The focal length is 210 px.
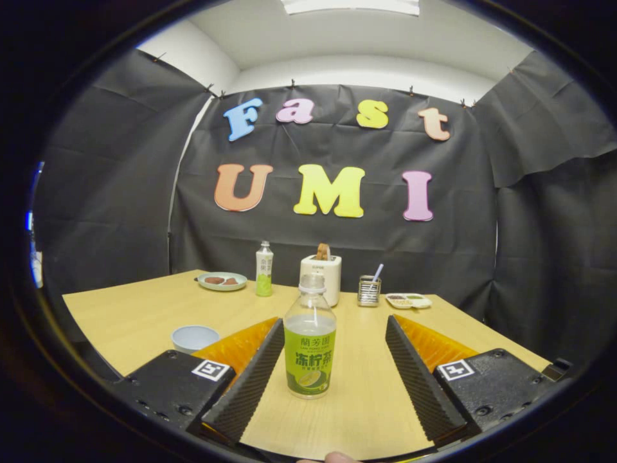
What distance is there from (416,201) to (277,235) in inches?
27.30

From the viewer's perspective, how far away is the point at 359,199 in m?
0.96

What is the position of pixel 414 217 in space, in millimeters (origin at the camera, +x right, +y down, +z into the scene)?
(491, -77, 878)

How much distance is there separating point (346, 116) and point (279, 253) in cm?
93.9

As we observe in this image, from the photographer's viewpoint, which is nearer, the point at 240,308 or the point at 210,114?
the point at 240,308

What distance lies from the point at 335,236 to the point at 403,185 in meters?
0.45

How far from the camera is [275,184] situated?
103.2cm

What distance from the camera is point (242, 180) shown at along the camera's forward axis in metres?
1.06

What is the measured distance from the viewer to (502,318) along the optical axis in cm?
51.1

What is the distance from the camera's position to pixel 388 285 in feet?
2.89

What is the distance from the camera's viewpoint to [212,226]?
3.445 feet

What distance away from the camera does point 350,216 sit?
956 mm

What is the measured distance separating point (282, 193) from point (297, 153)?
27.1 centimetres

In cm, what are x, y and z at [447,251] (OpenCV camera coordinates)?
(63.1, 10.3, 79.4)

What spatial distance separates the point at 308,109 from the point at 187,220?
3.385 ft

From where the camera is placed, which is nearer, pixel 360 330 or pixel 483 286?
pixel 360 330

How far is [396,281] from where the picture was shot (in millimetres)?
873

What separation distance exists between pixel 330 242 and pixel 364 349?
0.66m

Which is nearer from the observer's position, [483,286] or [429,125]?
[483,286]

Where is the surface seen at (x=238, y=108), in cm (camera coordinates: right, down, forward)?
(-52.4, -96.0, 111.3)

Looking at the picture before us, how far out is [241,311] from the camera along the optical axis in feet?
1.63

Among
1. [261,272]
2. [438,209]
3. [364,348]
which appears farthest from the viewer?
[438,209]

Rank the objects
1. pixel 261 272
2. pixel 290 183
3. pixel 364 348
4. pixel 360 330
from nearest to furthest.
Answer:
pixel 364 348 < pixel 360 330 < pixel 261 272 < pixel 290 183
